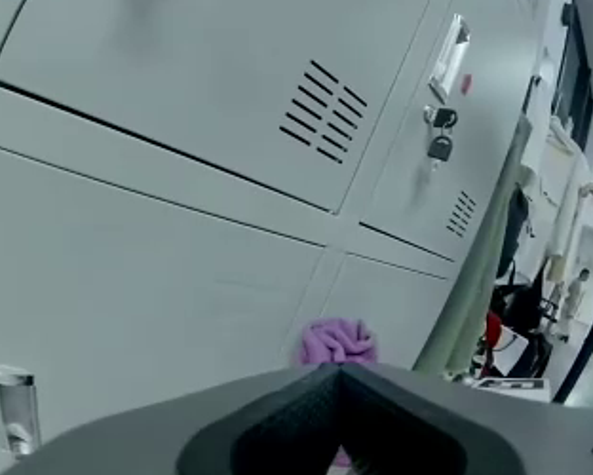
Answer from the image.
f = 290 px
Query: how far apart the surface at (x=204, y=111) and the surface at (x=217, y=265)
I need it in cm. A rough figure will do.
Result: 11 centimeters
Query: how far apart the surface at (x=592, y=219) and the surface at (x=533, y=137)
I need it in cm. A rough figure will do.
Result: 478 centimeters
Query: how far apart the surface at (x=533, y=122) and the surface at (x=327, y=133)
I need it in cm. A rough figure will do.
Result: 111 centimeters
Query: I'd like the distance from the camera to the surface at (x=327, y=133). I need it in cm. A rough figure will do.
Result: 22 centimeters
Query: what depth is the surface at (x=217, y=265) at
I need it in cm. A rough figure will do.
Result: 21 centimeters
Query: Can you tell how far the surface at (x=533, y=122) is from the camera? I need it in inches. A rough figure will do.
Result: 32 inches
